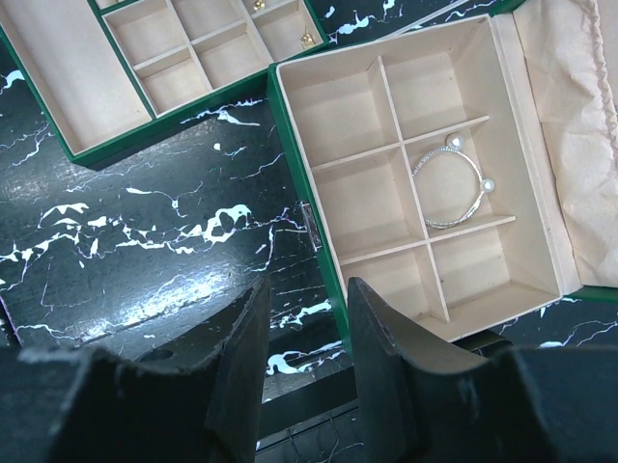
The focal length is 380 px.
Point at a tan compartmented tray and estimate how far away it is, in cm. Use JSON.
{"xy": [374, 105], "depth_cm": 32.1}
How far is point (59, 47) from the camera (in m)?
0.28
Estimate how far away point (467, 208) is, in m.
0.34
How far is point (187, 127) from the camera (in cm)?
30.5
